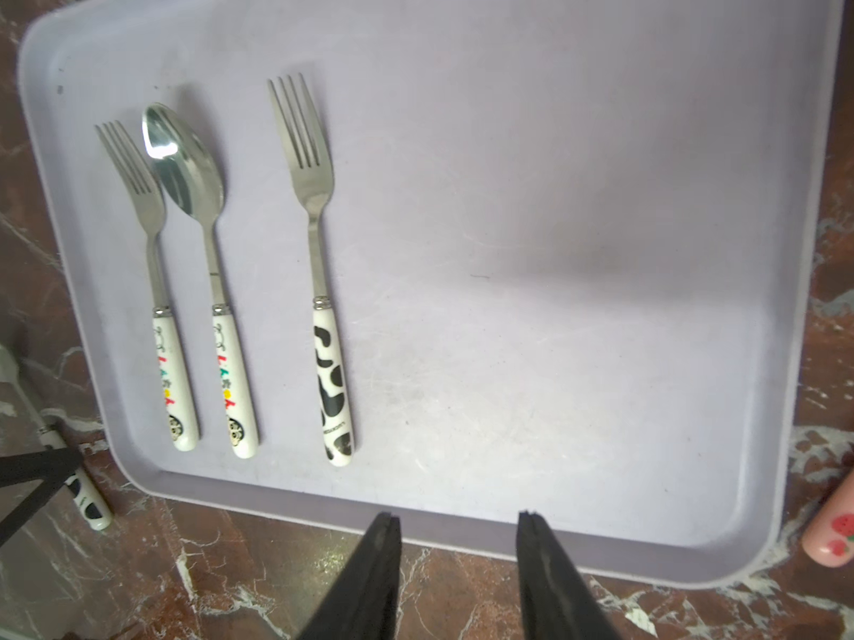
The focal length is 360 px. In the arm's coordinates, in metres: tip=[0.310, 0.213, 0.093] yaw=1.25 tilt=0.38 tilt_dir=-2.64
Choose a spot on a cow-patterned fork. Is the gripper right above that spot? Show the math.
Cow-patterned fork: at (322, 266)
Going straight down, the gripper lands at: (510, 397)
Error right in the image ≈ -0.101 m
Error up in the image ≈ 0.057 m
Image right, in the arm's axes = (cos(yaw), sin(yaw)) = (cos(1.25), sin(1.25)) = (0.315, 0.949)
Image up, in the arm's axes = (-sin(yaw), cos(yaw)) = (-0.949, 0.315)
Move = error right × image right + error up × image up = -0.101 × (0.315, 0.949) + 0.057 × (-0.949, 0.315) = (-0.086, -0.078) m
Goal = tip + move = (0.310, 0.213) + (-0.086, -0.078) = (0.224, 0.135) m
Distance to move = √((-0.086)² + (-0.078)²) = 0.116 m
Lined up (within 0.02 m)? 0.116 ≥ 0.02, so no
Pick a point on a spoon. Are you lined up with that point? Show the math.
Spoon: at (192, 176)
Going straight down, the gripper lands at: (510, 397)
Error right in the image ≈ -0.172 m
Error up in the image ≈ 0.100 m
Image right, in the arm's axes = (cos(yaw), sin(yaw)) = (cos(1.25), sin(1.25)) = (0.315, 0.949)
Image up, in the arm's axes = (-sin(yaw), cos(yaw)) = (-0.949, 0.315)
Move = error right × image right + error up × image up = -0.172 × (0.315, 0.949) + 0.100 × (-0.949, 0.315) = (-0.149, -0.132) m
Goal = tip + move = (0.310, 0.213) + (-0.149, -0.132) = (0.161, 0.081) m
Distance to move = √((-0.149)² + (-0.132)²) = 0.199 m
Lined up (within 0.02 m)? 0.199 ≥ 0.02, so no
